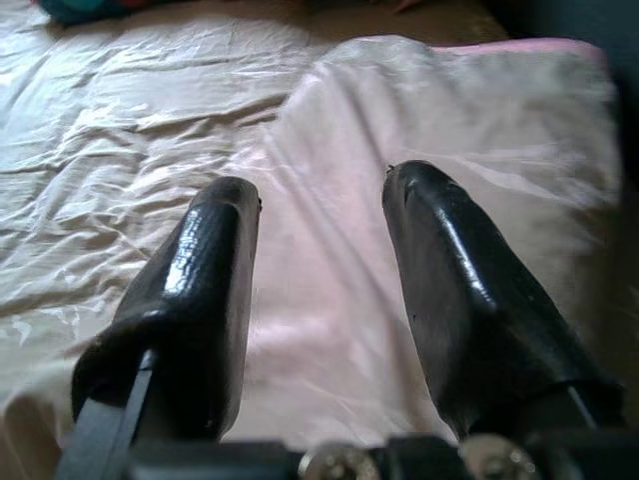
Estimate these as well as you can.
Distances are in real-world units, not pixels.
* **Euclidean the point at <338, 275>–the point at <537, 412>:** 23.9cm
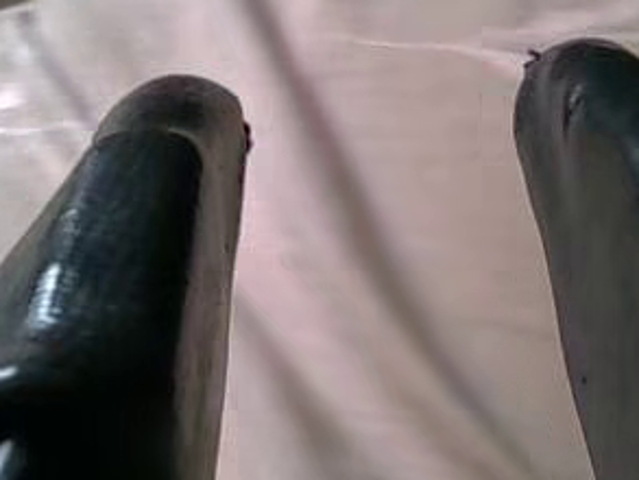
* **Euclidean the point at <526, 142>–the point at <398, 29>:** 27.5cm
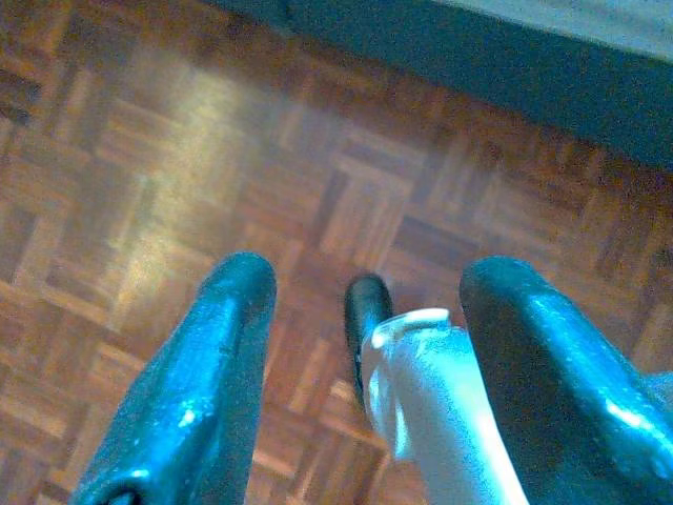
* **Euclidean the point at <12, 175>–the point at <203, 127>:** 33.8cm
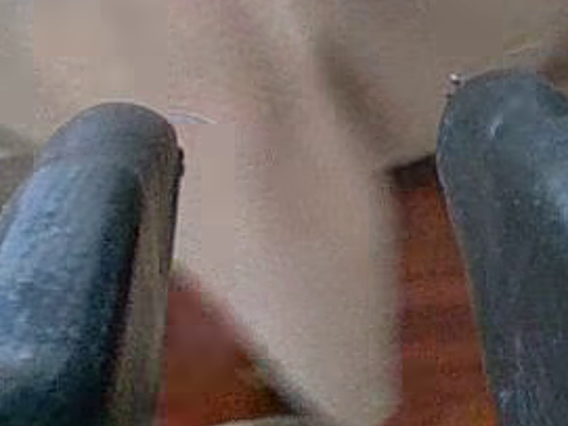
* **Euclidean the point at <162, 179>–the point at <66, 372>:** 2.9cm
